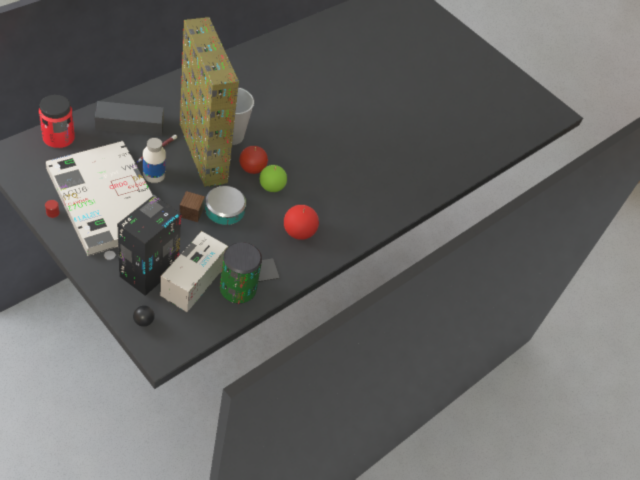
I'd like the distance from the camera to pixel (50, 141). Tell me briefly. Approximately 5.9 feet.
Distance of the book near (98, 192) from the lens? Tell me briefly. The depth is 5.7 feet.
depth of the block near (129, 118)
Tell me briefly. Its depth is about 6.1 feet.
